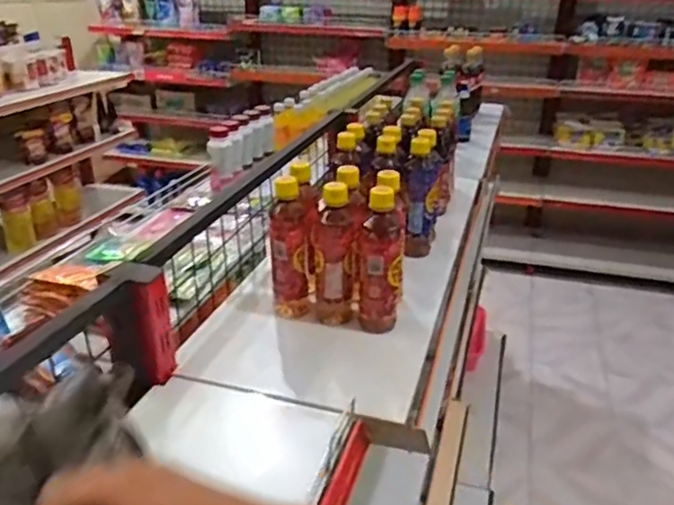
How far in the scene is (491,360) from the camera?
2.180m

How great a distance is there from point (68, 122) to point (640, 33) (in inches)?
83.76

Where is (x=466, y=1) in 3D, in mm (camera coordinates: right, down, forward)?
(565, -1092, 2667)

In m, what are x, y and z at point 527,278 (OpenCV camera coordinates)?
(0.870, 0.117, 2.794)

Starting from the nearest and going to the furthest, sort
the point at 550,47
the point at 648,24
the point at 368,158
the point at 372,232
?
the point at 372,232
the point at 368,158
the point at 648,24
the point at 550,47

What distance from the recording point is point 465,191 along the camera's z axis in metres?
1.294

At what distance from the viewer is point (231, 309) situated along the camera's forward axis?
85.9 cm

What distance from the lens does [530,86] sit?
2.461 metres

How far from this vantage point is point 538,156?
2810 millimetres

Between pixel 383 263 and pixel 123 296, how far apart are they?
31.5 cm

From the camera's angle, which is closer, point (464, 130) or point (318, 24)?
point (464, 130)

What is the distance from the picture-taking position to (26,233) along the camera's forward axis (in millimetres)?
2116

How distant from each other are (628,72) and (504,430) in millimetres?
1487

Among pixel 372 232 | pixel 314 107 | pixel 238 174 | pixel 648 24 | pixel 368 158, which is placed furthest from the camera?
pixel 648 24

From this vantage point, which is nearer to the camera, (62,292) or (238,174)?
(62,292)

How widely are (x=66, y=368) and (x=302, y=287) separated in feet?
1.026

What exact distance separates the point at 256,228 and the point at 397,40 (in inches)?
79.05

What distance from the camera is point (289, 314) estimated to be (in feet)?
2.843

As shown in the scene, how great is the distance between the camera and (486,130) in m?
2.014

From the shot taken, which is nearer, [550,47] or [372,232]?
[372,232]

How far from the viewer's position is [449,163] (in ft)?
3.916

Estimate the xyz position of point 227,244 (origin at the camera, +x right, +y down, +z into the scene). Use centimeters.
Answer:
(-17.4, -1.2, 97.6)

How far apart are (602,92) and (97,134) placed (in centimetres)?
201.9
